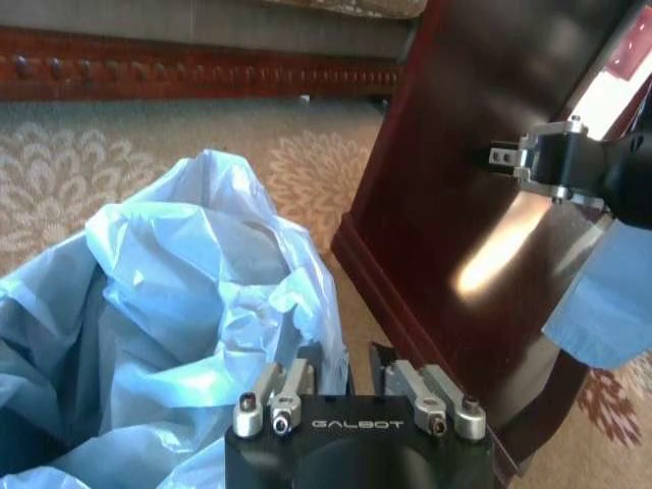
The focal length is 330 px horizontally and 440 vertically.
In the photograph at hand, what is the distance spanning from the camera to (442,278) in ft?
1.795

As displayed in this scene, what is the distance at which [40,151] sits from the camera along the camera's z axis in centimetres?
58.6

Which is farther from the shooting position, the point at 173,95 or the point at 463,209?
the point at 173,95

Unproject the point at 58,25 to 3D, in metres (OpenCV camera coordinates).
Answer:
(-0.426, -0.259, 0.517)

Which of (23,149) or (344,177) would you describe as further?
(344,177)

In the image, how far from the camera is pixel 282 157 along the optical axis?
0.843 metres

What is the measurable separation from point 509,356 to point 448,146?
0.253 meters

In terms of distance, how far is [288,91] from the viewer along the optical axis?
33.57 inches

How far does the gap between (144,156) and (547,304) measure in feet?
2.411

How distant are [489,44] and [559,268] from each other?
0.790 feet

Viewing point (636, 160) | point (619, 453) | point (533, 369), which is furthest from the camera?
point (619, 453)

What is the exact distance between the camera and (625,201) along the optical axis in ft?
0.748

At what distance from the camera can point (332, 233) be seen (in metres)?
0.745

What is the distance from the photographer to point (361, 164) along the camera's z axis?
96.3 centimetres

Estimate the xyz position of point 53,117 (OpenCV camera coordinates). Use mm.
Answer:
(-538, -188, 639)

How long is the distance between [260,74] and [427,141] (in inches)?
17.35

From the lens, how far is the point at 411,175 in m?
0.561

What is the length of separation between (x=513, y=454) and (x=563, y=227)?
0.910ft

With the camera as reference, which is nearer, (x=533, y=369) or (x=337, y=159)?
(x=533, y=369)

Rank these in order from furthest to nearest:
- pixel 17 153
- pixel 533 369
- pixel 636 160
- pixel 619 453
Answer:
pixel 619 453 > pixel 17 153 > pixel 533 369 > pixel 636 160

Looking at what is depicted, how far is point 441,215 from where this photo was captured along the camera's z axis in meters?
0.533

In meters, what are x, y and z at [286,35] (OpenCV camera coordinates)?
(-0.104, -0.374, 0.779)

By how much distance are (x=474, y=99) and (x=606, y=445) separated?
0.647 meters
